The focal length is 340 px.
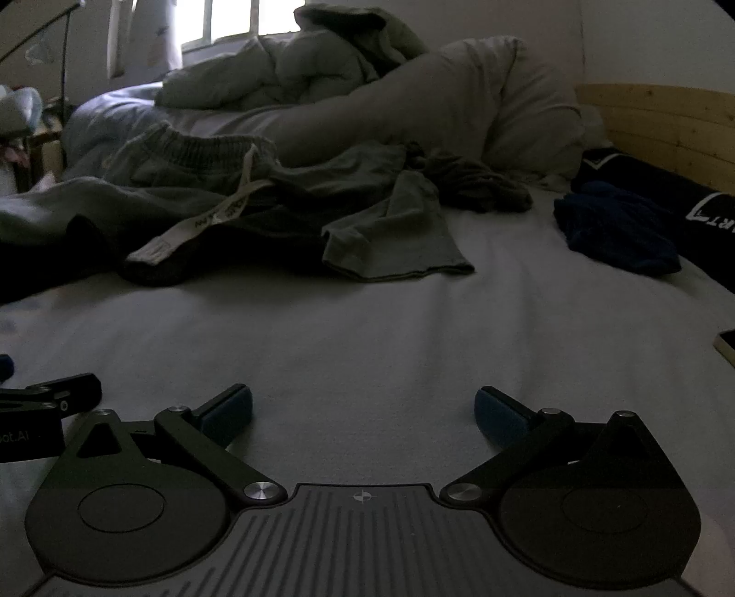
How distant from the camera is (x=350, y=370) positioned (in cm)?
15.0

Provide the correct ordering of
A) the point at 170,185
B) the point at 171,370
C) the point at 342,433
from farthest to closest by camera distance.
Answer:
the point at 170,185 → the point at 171,370 → the point at 342,433

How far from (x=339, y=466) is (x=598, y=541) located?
8.9 centimetres

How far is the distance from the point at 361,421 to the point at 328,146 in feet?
1.806

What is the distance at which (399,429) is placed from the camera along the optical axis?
12.3 cm

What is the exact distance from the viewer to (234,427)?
0.105 m

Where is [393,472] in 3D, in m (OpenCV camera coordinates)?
(0.009, 0.057, 0.107)

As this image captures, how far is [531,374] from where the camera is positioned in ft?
0.478

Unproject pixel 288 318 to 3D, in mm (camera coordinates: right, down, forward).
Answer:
(-43, 7, 183)

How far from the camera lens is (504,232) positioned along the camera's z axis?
13.19 inches

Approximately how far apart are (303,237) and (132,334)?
127mm

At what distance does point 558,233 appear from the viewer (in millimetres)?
351

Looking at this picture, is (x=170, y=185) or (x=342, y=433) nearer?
(x=342, y=433)

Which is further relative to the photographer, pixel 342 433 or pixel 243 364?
pixel 243 364

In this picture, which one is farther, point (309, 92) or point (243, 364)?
point (309, 92)

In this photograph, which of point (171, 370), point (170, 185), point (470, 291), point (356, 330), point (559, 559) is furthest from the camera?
point (170, 185)

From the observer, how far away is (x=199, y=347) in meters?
0.159

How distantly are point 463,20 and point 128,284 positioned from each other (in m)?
1.382

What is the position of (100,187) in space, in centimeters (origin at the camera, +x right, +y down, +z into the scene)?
(-28.0, -12.5, 26.1)

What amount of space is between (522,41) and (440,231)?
73.4 centimetres

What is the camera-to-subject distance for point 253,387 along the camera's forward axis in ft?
0.455

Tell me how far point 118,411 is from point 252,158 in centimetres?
34.0

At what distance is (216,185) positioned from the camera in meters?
0.366
